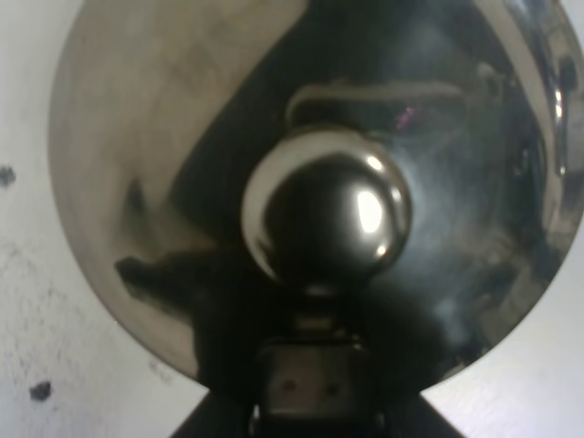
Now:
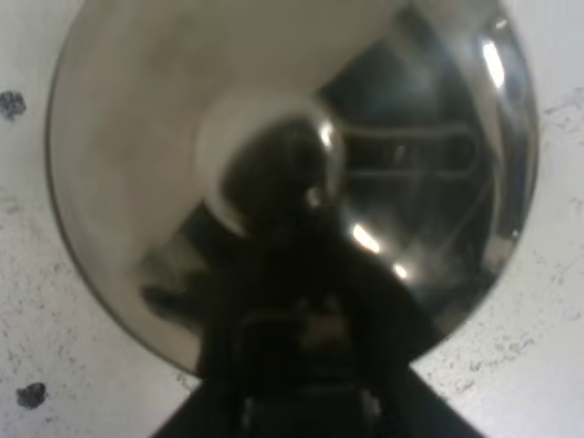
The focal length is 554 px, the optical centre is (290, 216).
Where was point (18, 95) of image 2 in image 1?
[10, 169]
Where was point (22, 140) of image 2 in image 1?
[15, 201]
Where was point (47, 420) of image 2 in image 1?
[54, 409]
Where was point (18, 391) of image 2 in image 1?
[30, 390]
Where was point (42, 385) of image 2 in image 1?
[48, 383]
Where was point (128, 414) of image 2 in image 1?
[114, 397]
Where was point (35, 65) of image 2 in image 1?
[19, 144]
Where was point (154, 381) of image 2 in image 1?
[132, 370]
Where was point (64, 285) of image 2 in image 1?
[57, 304]
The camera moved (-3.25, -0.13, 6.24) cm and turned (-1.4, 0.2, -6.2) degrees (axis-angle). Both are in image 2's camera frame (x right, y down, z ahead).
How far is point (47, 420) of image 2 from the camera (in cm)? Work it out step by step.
Match in image 1: (54, 409)
Lens distortion: small
Without the rotation = (54, 409) rotated by (1.4, -0.2, 6.2) degrees = (35, 368)
Shift in y = 368 - 420 = -52 px
Pixels from centre = 368 - 216 = 152 px
Depth = (focal length × move down - pixels from centre × move ahead) / shift = (554 × (-0.13) - 152 × 6.24) / (-52) = (-72.02 - 948.48) / (-52) = -1020.5 / (-52) = 19.6 cm
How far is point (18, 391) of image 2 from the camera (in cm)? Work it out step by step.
Match in image 1: (30, 390)
Lens distortion: small
Without the rotation = (30, 390) rotated by (1.4, -0.2, 6.2) degrees = (13, 347)
Shift in y = 347 - 391 = -44 px
Pixels from centre = 347 - 216 = 131 px
Depth = (focal length × move down - pixels from centre × move ahead) / shift = (554 × (-0.13) - 131 × 6.24) / (-44) = (-72.02 - 817.44) / (-44) = -889.46 / (-44) = 20.2 cm
